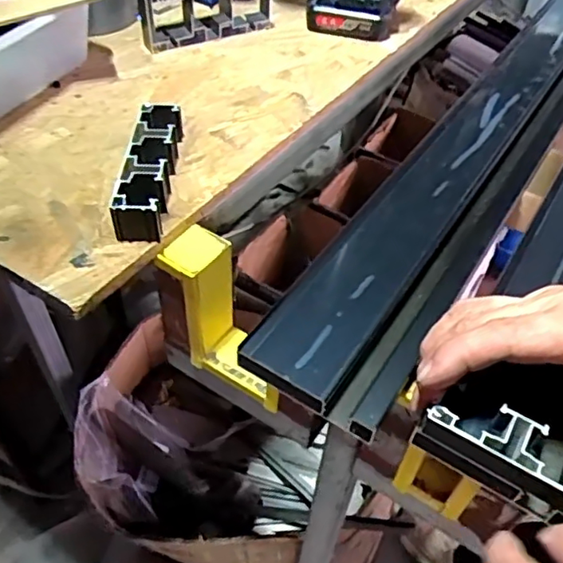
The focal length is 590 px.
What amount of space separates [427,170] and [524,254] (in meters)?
0.111

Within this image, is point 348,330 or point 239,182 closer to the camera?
point 348,330

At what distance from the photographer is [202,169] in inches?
19.03

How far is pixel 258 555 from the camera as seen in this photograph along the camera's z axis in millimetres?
779

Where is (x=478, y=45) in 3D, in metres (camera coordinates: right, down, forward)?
(0.508, -0.608, 1.521)

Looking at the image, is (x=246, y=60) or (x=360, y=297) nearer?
(x=360, y=297)

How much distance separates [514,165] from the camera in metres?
0.512

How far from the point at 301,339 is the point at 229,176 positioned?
0.175 meters

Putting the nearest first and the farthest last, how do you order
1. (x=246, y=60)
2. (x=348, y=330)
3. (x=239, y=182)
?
(x=348, y=330)
(x=239, y=182)
(x=246, y=60)

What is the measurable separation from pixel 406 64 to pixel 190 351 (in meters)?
0.447

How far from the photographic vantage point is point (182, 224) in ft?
1.440

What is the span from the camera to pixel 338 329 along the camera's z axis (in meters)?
0.371

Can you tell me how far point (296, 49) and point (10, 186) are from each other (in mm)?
333

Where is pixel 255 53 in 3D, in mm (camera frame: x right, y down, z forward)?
(-28, -243, 629)

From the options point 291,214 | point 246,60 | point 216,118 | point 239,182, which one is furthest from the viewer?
point 291,214

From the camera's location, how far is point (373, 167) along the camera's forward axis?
119.5cm

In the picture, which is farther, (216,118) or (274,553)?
(274,553)

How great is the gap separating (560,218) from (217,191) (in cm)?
26.4

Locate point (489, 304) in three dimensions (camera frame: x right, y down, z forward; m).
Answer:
(0.116, 0.013, 0.332)

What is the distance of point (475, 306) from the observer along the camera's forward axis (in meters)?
0.333

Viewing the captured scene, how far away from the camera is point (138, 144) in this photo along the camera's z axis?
45.7 cm

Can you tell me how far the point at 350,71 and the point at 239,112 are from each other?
0.135 meters

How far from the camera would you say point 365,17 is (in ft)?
2.087
